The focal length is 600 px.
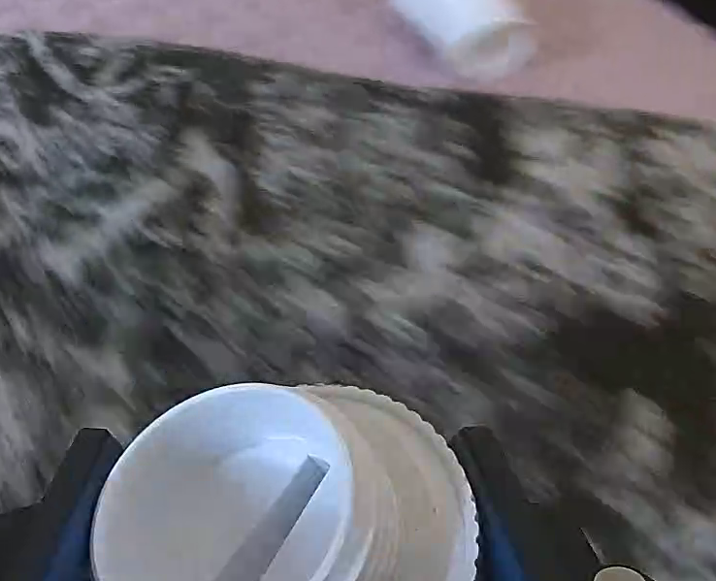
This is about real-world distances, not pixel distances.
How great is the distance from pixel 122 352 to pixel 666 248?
21.2 centimetres

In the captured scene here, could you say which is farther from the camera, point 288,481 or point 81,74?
point 81,74

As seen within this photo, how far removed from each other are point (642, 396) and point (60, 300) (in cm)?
19.3

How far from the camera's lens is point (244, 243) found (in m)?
0.218

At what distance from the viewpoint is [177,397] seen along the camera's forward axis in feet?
0.606

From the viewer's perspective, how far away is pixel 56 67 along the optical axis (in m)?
0.245

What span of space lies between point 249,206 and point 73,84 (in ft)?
0.297

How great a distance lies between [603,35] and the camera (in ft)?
1.157

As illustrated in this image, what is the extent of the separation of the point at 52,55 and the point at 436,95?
16.1 cm

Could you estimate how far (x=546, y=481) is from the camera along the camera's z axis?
198 millimetres

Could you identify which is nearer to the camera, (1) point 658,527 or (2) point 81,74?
(1) point 658,527

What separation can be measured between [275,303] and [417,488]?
12.1cm

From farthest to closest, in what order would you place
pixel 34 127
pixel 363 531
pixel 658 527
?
pixel 34 127, pixel 658 527, pixel 363 531

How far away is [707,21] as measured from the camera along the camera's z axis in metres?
0.398

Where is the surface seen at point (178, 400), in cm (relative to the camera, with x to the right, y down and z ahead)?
(-4.9, 3.1, 18.4)

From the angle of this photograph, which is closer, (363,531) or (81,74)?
(363,531)

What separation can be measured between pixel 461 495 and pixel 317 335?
0.375 ft

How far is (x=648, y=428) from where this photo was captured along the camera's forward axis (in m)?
0.216

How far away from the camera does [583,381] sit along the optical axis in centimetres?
22.0

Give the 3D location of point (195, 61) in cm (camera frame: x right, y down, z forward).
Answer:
(-6.5, -9.3, 26.2)

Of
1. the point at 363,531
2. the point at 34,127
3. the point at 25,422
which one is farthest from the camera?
the point at 34,127

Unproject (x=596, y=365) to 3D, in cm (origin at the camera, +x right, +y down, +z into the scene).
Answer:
(8.2, 2.6, 22.5)

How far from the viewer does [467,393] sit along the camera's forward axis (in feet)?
0.681
